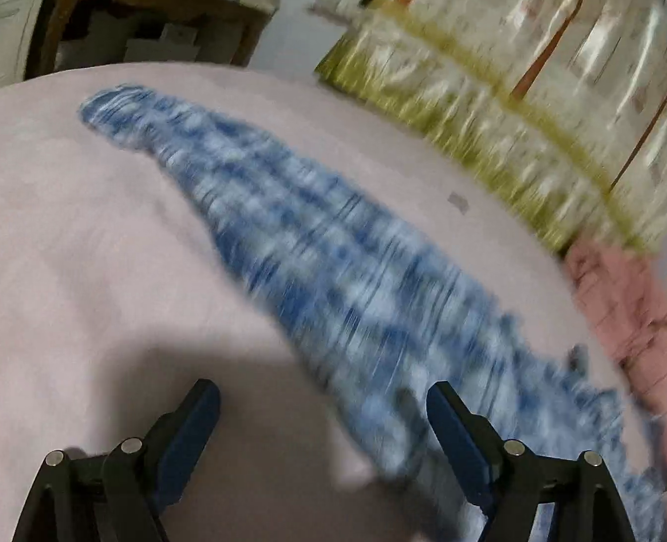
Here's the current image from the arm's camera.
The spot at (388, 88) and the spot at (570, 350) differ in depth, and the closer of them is the spot at (570, 350).
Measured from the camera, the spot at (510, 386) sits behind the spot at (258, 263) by 24 millimeters.
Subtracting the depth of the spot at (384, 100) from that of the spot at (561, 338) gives -540 millimeters.
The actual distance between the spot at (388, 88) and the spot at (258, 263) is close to 1018 millimeters.
